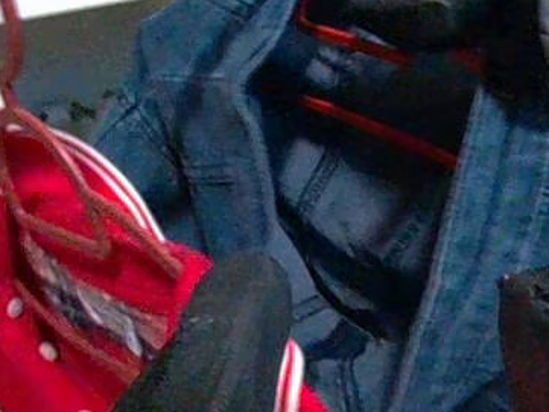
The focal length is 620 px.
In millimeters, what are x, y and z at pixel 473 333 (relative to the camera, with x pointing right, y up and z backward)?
(85, -55, -257)

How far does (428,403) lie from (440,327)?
36mm

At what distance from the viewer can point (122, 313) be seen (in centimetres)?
29.6

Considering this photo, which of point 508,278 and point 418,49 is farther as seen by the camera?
point 418,49

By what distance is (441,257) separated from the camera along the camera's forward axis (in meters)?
0.254

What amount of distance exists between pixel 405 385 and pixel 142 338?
0.123 meters

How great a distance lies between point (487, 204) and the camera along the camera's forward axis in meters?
0.251

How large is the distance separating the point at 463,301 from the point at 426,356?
1.11 inches

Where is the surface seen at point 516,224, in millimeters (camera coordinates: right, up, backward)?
(101, -7, -250)

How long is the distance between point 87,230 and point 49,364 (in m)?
0.088

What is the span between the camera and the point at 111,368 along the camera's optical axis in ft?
1.040

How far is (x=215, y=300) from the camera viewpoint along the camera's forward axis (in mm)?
84

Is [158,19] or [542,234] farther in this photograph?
[158,19]

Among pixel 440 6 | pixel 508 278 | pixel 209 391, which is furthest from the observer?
pixel 440 6

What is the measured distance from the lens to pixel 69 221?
0.295 m

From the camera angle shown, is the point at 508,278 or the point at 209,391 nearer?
the point at 209,391

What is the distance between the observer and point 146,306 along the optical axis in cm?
28.5

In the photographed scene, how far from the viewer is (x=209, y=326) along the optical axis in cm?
7.7

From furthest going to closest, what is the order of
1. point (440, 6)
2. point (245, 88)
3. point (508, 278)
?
point (245, 88)
point (440, 6)
point (508, 278)

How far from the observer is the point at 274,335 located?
86 millimetres

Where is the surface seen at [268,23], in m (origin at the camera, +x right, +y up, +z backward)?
(-0.002, 0.086, -0.299)

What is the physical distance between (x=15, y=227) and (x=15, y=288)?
0.116 feet

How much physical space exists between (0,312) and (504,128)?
10.34 inches
